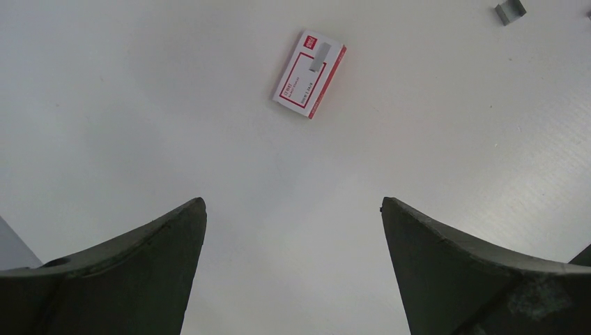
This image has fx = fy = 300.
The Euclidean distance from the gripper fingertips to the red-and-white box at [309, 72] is 15 cm.
